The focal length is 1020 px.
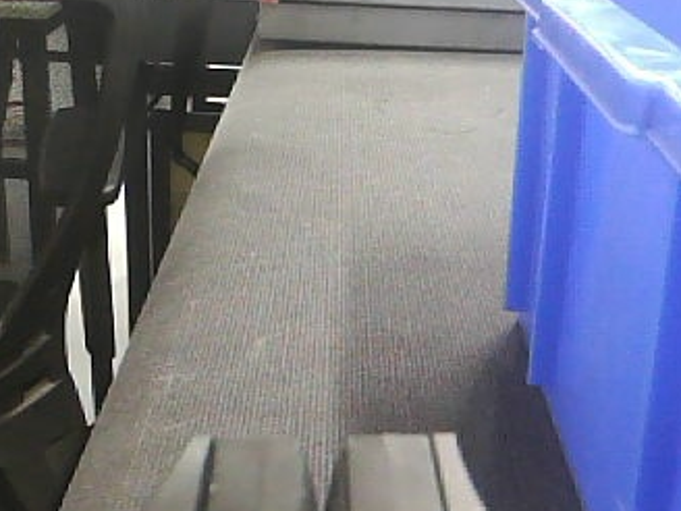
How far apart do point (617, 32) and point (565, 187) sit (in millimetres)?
89

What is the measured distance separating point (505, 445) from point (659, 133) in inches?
7.08

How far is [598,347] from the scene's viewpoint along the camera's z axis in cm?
32.0

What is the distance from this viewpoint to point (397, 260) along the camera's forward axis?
54.1cm

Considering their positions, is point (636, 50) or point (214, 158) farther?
point (214, 158)

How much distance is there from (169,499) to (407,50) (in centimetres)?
88.4

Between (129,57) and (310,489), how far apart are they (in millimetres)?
641

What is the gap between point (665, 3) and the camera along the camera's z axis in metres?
0.44

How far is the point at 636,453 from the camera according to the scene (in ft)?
0.88

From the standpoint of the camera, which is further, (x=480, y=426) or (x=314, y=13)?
(x=314, y=13)

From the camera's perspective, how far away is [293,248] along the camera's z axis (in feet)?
1.78

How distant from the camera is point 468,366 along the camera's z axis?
0.44 meters

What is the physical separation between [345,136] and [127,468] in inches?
16.41

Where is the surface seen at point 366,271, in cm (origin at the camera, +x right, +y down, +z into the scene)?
(1.3, 0.8, 52.5)

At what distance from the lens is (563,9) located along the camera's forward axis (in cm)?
32.5

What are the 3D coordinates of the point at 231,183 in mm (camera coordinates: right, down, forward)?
(-68, -45, 639)

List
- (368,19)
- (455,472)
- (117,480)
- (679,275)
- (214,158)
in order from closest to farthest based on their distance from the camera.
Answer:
(455,472), (679,275), (117,480), (214,158), (368,19)

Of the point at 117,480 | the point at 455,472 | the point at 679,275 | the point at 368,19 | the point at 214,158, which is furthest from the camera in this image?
the point at 368,19

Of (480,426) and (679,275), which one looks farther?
(480,426)

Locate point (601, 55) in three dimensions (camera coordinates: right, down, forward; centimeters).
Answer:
(6.8, -5.3, 27.1)

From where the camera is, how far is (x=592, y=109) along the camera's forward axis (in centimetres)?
33.0

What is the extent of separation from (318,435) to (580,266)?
110 mm

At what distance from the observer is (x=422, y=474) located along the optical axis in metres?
0.10
